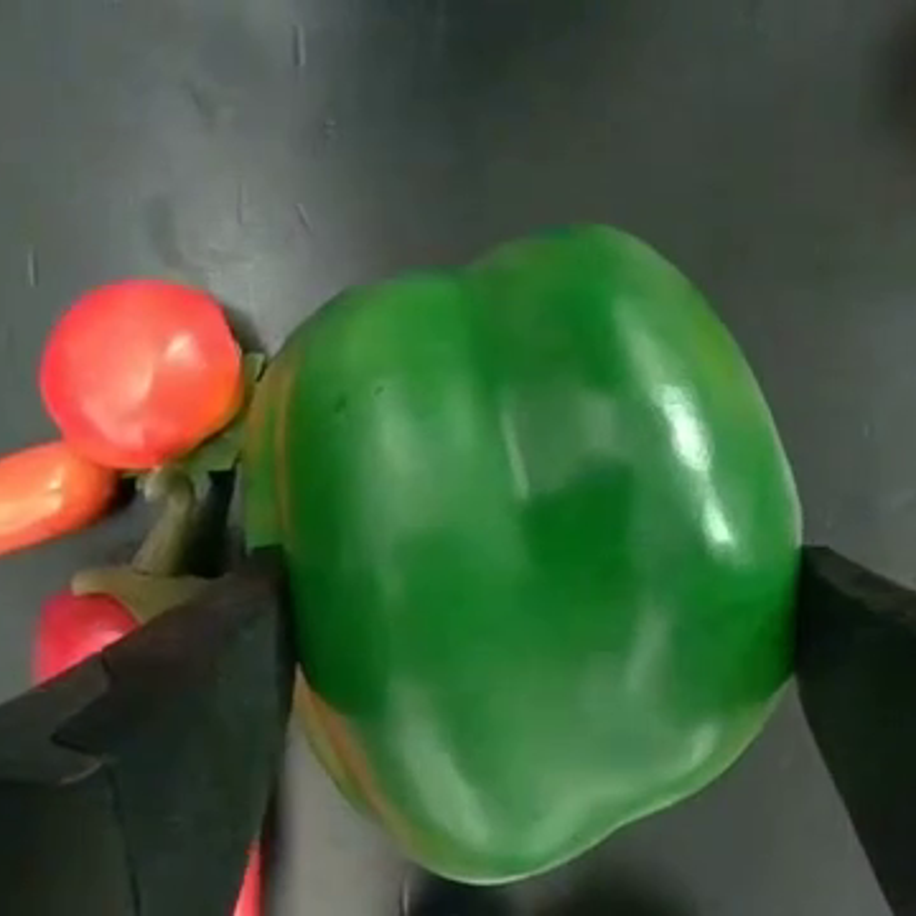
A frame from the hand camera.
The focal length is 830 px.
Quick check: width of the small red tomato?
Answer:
I'd put it at 0.031 meters.
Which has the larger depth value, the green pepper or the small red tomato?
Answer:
I'd go with the small red tomato.
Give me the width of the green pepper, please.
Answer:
Around 0.063 meters, I'd say.
